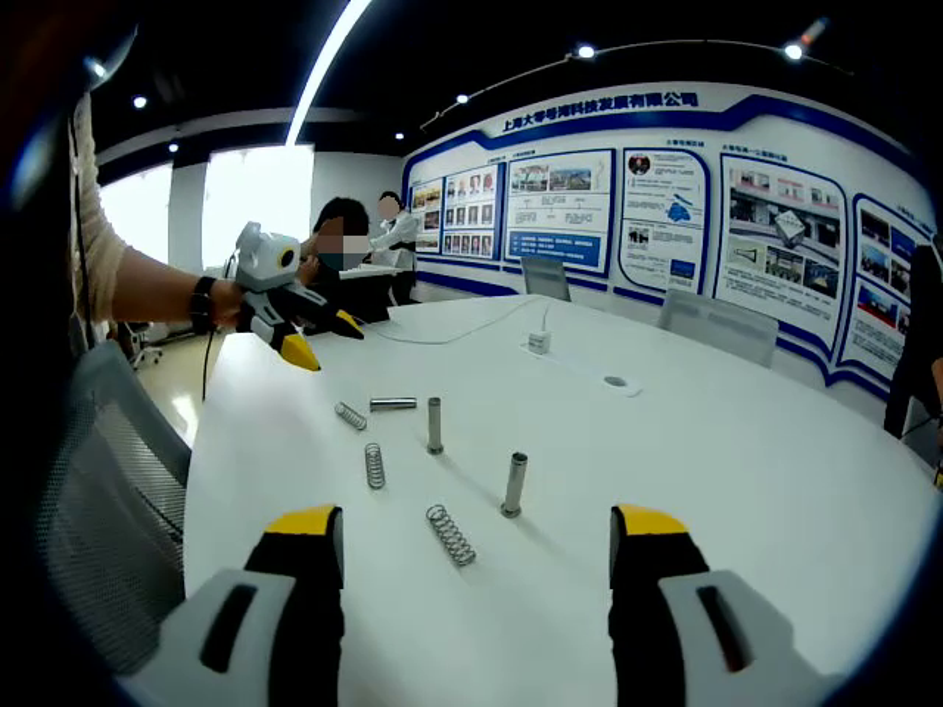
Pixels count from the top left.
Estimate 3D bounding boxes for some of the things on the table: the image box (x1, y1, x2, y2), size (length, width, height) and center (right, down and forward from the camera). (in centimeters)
- metal pin: [499, 452, 527, 518]; [1.4, 1.0, 5.8]; [3.3, 10.1, 21.3] cm

